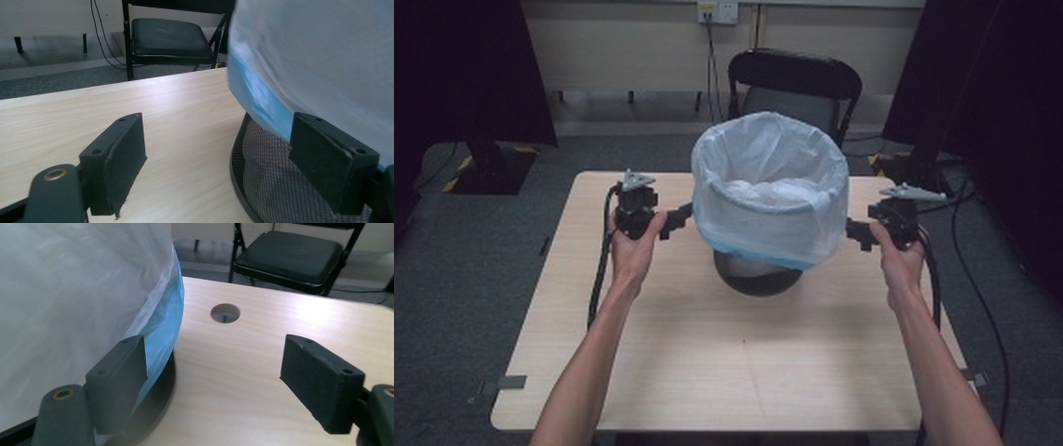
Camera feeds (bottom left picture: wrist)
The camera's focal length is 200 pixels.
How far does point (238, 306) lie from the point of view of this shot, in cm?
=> Approximately 34.9 cm
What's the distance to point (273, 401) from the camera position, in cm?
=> Approximately 23.5 cm
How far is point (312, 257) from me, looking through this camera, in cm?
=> Approximately 86.6 cm
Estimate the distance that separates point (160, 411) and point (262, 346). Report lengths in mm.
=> Approximately 165 mm
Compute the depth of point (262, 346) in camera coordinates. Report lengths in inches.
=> Approximately 11.4 in
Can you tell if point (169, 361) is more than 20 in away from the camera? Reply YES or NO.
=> NO
